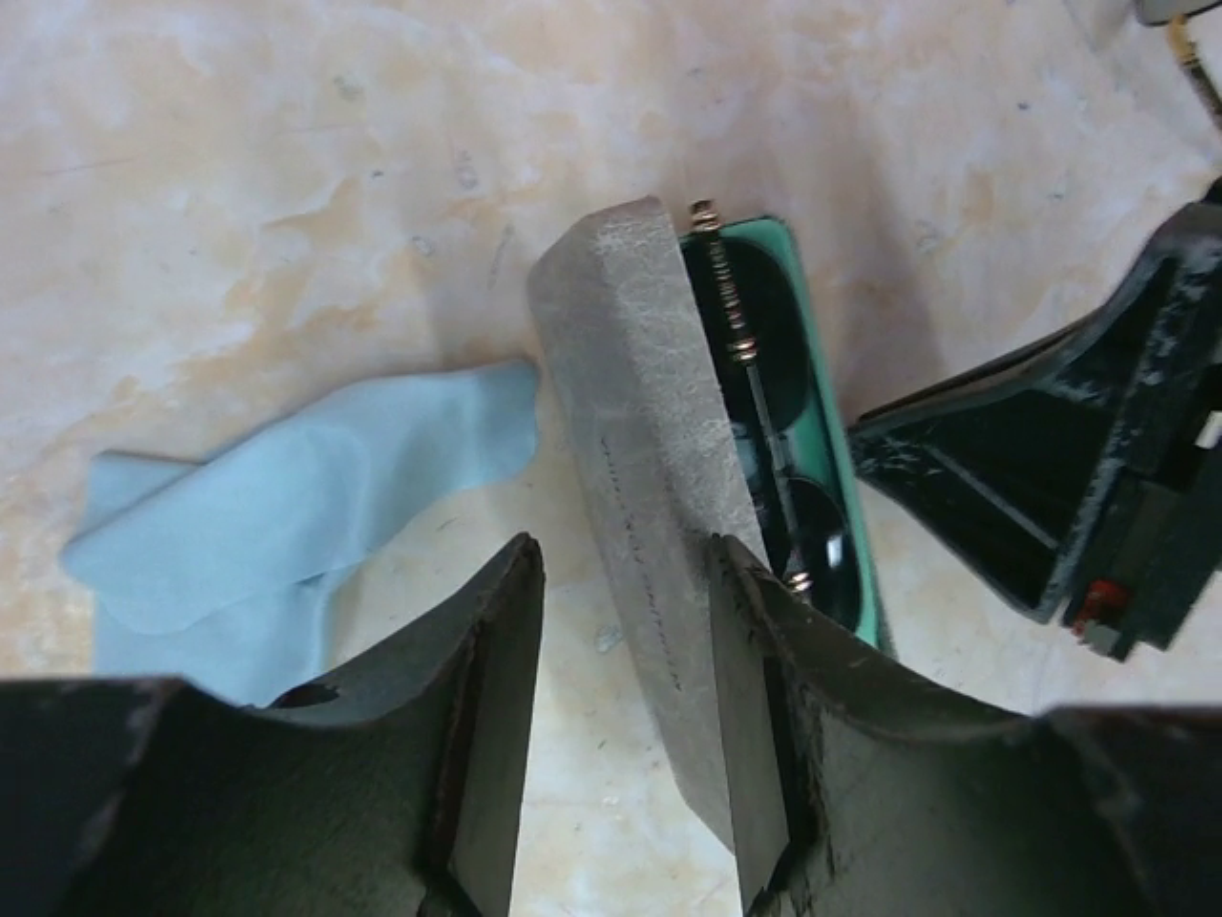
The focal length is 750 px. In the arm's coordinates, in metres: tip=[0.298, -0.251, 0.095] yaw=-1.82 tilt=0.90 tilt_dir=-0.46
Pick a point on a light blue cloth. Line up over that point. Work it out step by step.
Light blue cloth: at (289, 518)
Going straight down, the gripper lands at: (563, 525)
Offset right in the image ~ -0.074 m
Offset up in the image ~ 0.005 m
Image right, in the arm's axes = (cos(yaw), sin(yaw)) = (cos(-1.82), sin(-1.82)) = (-0.247, -0.969)
Image up, in the arm's axes = (-sin(yaw), cos(yaw)) = (0.969, -0.247)
Move = offset right * image right + offset up * image up = -0.074 * (-0.247, -0.969) + 0.005 * (0.969, -0.247) = (0.023, 0.070) m
Goal = tip + move = (0.298, -0.251) + (0.023, 0.070) = (0.321, -0.181) m
Distance to move = sqrt(0.023**2 + 0.070**2) = 0.074 m
Lined up before moving (within 0.02 m)? 0.074 >= 0.02, so no
